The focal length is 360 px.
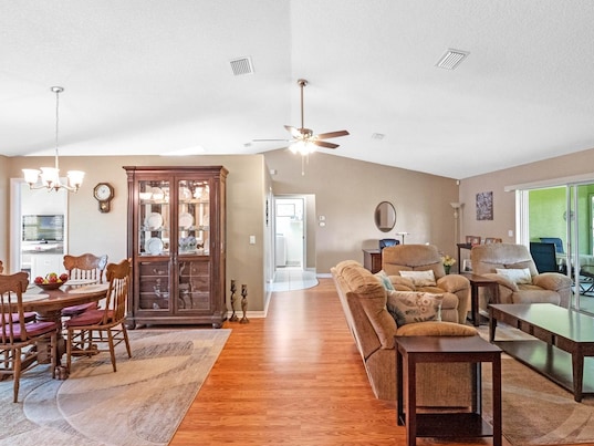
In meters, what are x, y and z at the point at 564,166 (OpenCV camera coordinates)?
(3.93, -0.83, 5.28)

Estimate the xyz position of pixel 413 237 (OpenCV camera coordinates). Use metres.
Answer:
(2.82, 0.34, 8.73)

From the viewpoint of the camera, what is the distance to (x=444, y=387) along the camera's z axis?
2.56 meters

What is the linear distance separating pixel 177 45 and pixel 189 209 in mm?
2334

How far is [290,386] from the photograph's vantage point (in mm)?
3000

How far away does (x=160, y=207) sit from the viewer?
4.74 metres

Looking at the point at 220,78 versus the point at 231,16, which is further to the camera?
the point at 220,78

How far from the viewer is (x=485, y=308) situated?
486 centimetres

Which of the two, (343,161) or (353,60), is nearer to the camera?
(353,60)

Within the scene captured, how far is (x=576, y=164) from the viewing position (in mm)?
5041

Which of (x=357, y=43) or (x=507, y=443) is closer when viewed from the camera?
(x=507, y=443)

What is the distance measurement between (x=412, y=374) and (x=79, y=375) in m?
2.89

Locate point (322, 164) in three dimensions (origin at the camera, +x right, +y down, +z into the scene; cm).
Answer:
(61, -142, 854)

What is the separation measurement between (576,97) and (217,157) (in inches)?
170

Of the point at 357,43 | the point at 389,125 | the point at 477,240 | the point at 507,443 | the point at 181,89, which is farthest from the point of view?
the point at 477,240

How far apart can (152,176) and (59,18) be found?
8.15ft

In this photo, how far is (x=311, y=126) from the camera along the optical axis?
5.92 metres

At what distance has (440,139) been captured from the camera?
19.0 feet

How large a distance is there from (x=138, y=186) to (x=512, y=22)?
14.1 feet

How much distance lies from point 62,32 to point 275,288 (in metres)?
5.69

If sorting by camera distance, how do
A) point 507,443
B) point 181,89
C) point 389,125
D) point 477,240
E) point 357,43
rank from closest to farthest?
point 507,443 < point 357,43 < point 181,89 < point 389,125 < point 477,240

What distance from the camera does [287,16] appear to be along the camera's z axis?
2.68 m

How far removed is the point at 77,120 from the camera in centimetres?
401
